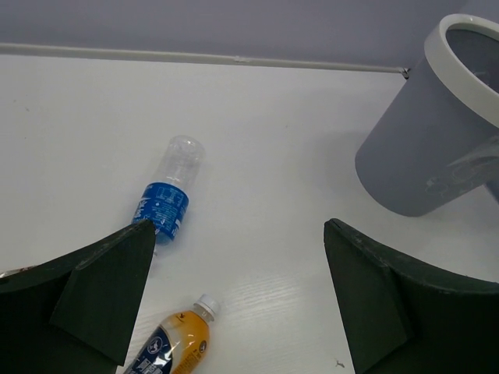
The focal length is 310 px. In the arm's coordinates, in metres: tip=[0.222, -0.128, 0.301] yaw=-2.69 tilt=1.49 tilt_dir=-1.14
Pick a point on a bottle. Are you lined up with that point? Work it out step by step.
Bottle: pixel (175, 348)
Spot straight below the gripper: (193, 323)
Error right in the image ≈ -0.017 m
Error up in the image ≈ -0.027 m
Image right, in the arm's axes = (cos(yaw), sin(yaw)) = (cos(-2.69), sin(-2.69)) = (-0.900, -0.436)
Image up, in the arm's axes = (-sin(yaw), cos(yaw)) = (0.436, -0.900)
Move = error right × image right + error up × image up = -0.017 × (-0.900, -0.436) + (-0.027) × (0.436, -0.900) = (0.004, 0.032) m
Goal = tip + move = (0.222, -0.128) + (0.004, 0.032) = (0.226, -0.096) m
Distance to move = √(0.004² + 0.032²) = 0.032 m
Lined up (within 0.02 m)? 0.032 ≥ 0.02, so no
